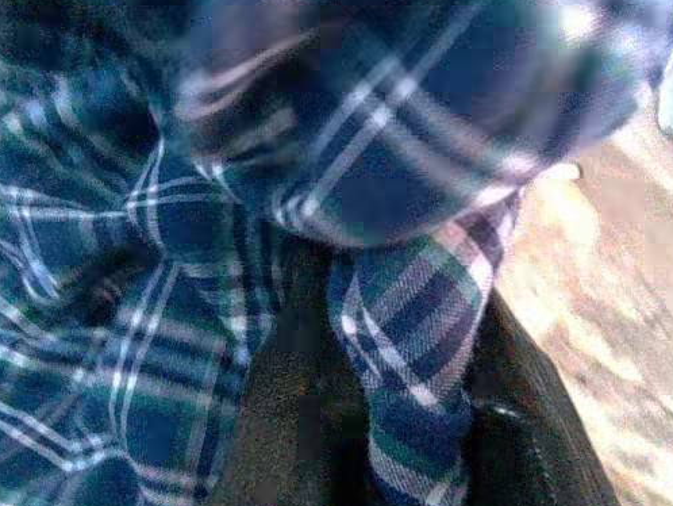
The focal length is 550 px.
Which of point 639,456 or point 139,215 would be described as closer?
point 139,215

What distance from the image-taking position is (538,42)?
63 millimetres

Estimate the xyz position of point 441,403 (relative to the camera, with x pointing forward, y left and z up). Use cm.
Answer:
(5.9, -1.1, -1.6)

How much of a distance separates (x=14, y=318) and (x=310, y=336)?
0.259 feet

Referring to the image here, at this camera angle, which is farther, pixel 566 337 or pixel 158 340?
pixel 566 337

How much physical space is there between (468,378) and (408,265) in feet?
0.05

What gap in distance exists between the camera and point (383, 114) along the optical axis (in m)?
0.06

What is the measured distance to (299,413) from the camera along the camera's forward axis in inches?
2.24

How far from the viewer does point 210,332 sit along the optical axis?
94 mm

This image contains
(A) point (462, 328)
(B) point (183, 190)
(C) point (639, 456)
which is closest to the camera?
(A) point (462, 328)

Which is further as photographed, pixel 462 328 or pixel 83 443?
pixel 83 443

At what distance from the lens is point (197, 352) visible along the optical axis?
93mm

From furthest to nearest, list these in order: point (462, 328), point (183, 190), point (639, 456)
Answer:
point (639, 456), point (183, 190), point (462, 328)

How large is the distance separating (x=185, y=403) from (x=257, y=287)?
0.02 meters

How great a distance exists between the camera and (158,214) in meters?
0.09

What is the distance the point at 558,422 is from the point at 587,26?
0.05 metres

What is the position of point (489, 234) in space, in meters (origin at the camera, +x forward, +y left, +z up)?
(0.061, -0.017, 0.002)

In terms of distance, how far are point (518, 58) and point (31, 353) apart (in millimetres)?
105

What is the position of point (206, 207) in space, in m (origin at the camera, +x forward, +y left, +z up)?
(0.086, 0.020, 0.007)

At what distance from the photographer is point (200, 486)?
89 mm

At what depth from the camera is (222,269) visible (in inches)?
3.50

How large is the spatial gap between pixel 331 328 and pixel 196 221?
0.04 meters

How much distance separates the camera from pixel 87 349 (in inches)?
4.35
